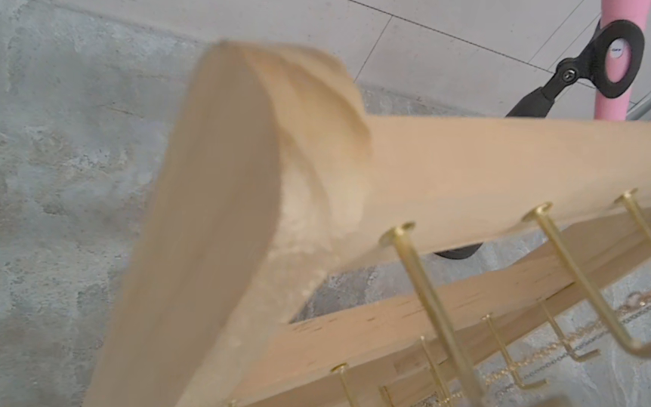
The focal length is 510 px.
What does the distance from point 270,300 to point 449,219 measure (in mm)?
35

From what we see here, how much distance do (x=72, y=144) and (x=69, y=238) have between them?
0.071 m

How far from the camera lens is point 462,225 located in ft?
0.286

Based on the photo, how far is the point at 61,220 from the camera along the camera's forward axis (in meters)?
0.329

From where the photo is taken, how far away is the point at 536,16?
56.8 centimetres

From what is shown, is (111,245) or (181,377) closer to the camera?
(181,377)

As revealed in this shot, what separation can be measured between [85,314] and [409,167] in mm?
287

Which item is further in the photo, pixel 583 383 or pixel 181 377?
pixel 583 383

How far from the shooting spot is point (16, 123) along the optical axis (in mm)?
353

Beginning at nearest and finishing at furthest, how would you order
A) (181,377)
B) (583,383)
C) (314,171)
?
(314,171) → (181,377) → (583,383)

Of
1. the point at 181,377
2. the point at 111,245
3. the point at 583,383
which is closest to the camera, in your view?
the point at 181,377

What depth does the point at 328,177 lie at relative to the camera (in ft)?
0.170

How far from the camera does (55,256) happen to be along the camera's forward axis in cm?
31.6

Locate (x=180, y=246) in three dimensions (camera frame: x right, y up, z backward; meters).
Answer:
(-0.021, -0.006, -0.074)

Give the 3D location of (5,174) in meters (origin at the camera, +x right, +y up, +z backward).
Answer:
(-0.202, 0.016, -0.330)

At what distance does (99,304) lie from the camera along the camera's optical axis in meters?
0.312

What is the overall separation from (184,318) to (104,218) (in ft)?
0.964

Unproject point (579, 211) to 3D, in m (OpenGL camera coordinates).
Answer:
(0.059, -0.002, -0.115)

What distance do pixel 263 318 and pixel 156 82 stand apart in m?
0.396

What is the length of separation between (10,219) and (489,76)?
524 millimetres

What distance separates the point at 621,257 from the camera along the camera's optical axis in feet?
0.708

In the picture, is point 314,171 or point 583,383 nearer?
point 314,171

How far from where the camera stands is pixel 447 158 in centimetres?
8.0
